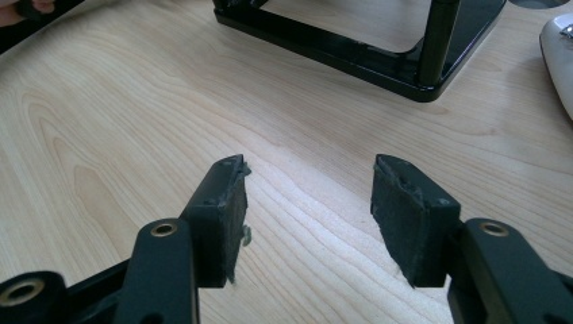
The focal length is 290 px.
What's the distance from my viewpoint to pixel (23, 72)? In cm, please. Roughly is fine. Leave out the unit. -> 39
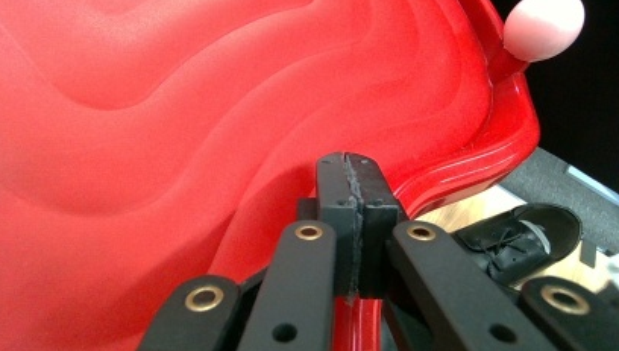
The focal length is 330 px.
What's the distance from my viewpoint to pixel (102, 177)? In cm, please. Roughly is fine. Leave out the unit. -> 8
